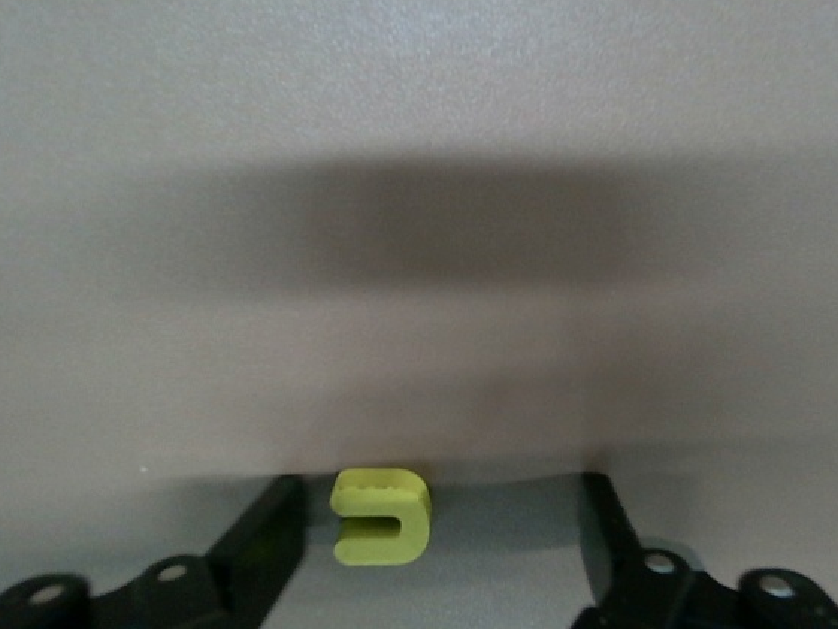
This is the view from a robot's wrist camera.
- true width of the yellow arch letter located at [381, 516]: 2.3 centimeters
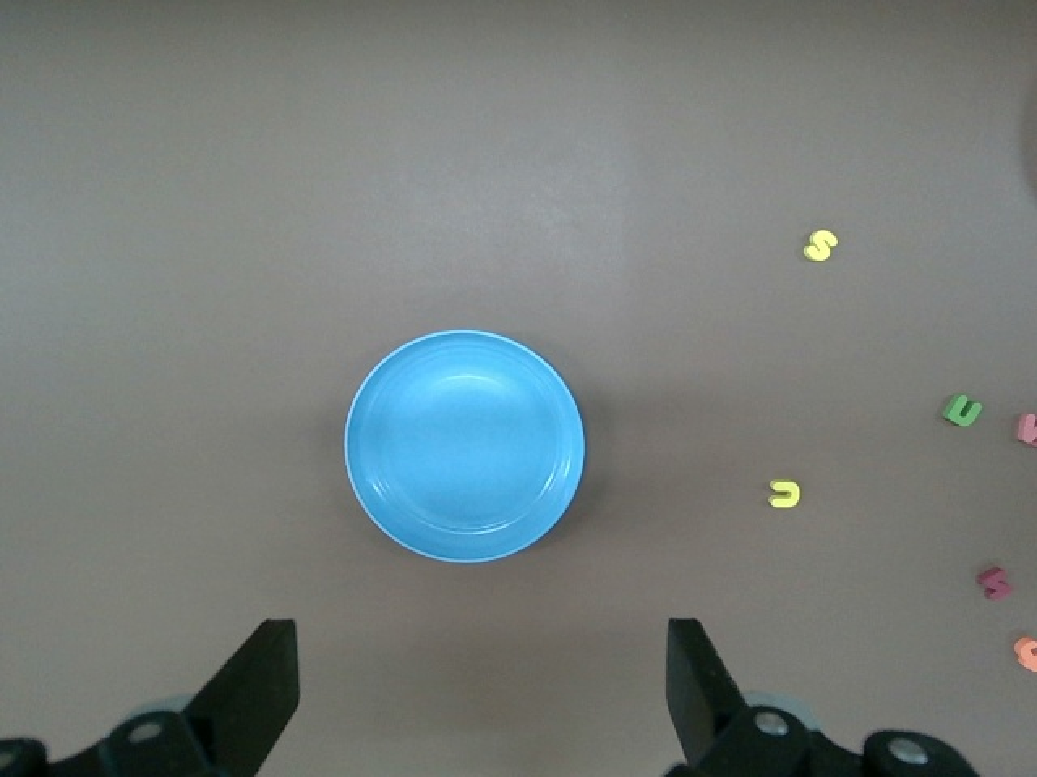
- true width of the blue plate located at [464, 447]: 19.9 centimeters
